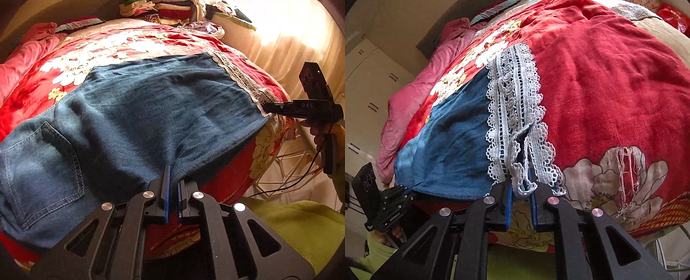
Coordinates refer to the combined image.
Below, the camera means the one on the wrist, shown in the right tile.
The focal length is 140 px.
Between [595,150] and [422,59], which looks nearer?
[595,150]

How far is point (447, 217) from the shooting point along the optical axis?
0.063m

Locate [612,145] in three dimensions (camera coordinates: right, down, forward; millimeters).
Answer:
(69, 4, 88)

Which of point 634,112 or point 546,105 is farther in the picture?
point 546,105

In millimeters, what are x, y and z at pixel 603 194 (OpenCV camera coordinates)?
(63, 40, 86)

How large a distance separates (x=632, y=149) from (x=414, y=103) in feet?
2.748

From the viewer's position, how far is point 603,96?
10.4cm

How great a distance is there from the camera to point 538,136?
0.394 ft

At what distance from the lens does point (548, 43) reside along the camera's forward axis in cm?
18.5

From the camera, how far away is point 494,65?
0.180 meters

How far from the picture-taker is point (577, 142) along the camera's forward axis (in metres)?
0.106

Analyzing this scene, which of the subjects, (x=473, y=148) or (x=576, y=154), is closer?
(x=576, y=154)

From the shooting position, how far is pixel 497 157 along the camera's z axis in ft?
0.449

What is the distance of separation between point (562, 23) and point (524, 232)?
1.086 feet

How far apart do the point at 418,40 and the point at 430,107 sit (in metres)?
2.469

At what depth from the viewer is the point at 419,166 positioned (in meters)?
0.261

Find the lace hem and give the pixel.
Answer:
[516, 114]

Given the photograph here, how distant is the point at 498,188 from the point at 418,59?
306.4 cm
